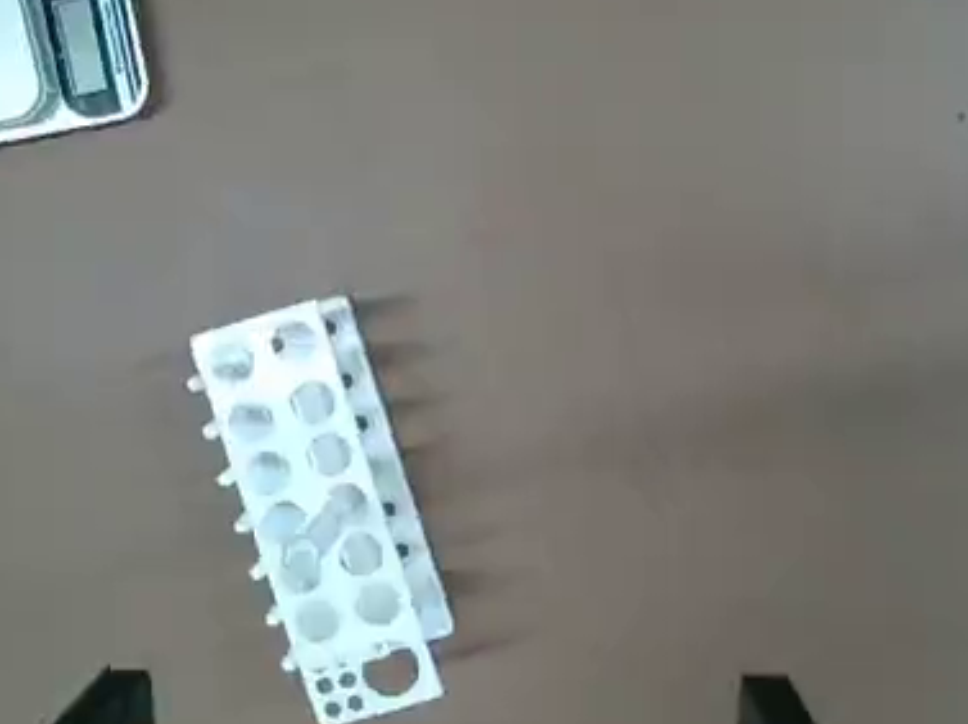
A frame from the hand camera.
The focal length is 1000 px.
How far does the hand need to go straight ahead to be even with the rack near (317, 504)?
36.2 centimetres in the pointing direction.
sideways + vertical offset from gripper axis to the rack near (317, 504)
You'd move 9.7 centimetres left and 6.9 centimetres down.
